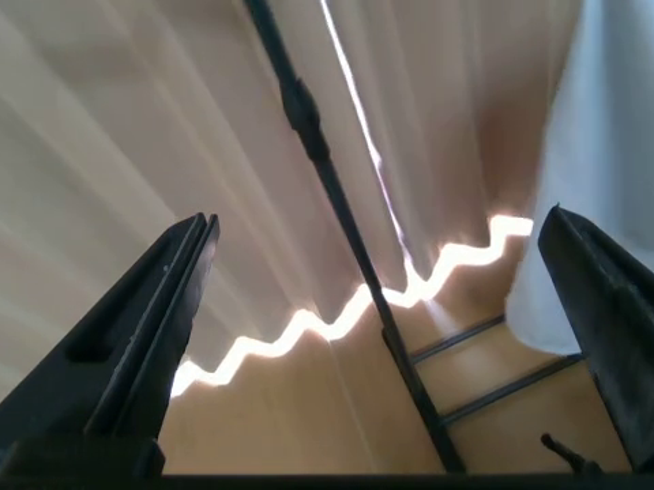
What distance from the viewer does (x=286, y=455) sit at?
1020 mm

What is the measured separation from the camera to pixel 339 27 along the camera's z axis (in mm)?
601

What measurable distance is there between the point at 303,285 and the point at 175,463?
0.571m

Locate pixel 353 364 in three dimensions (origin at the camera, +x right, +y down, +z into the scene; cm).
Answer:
(6.7, 29.4, 109.7)

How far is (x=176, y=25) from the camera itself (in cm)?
56.5

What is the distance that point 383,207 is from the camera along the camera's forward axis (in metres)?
0.870

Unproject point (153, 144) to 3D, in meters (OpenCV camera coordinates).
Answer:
(-0.258, -0.150, 0.672)

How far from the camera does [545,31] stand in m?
0.719

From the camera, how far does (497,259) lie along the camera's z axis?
3.755 ft

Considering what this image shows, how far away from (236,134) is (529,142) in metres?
0.601

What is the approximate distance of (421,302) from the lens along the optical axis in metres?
1.139

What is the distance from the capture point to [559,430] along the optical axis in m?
0.872

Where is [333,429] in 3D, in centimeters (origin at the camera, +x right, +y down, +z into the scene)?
(1.6, 42.5, 102.0)

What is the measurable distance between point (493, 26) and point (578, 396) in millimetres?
743

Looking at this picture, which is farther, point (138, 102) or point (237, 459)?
point (237, 459)

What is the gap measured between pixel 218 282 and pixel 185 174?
0.890 ft

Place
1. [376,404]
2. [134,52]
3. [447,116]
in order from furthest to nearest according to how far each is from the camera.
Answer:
[376,404]
[447,116]
[134,52]

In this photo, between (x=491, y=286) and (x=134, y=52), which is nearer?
(x=134, y=52)

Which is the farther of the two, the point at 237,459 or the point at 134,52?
the point at 237,459

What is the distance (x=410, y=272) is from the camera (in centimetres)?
106.3

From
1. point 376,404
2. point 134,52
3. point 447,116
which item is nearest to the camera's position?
point 134,52

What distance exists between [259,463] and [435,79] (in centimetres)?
90.3

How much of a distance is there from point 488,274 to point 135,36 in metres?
0.930
